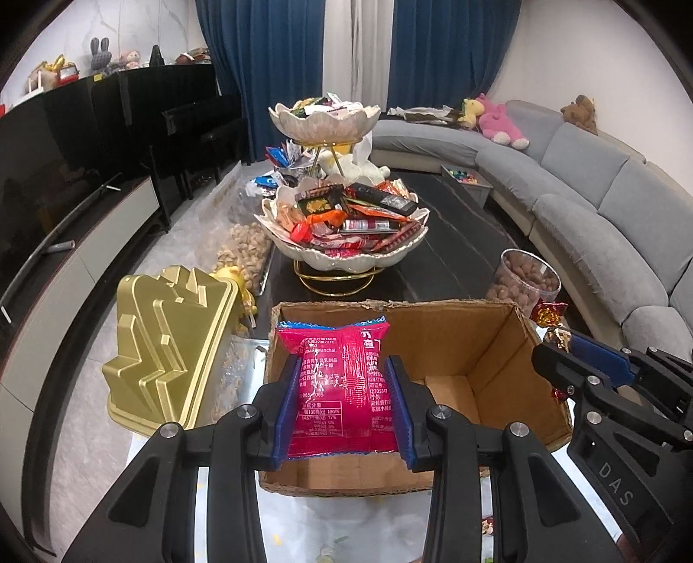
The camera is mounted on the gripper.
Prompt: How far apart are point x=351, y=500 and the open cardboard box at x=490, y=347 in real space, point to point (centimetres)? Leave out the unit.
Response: 23

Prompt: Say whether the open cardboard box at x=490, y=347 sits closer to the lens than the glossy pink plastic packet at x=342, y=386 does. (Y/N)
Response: N

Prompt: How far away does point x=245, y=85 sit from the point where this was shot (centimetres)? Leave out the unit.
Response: 169

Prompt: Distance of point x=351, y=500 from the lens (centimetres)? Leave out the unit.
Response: 22

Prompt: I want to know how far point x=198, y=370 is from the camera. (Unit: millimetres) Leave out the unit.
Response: 219

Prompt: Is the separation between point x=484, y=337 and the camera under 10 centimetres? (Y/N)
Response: N

